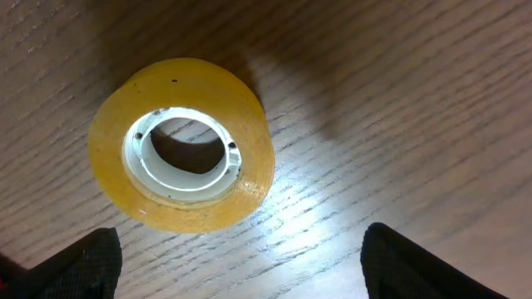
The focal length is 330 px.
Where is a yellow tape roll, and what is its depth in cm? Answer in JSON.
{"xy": [184, 87], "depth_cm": 8.8}
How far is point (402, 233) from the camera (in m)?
0.134
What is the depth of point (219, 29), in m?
0.100
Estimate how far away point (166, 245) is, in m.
0.135
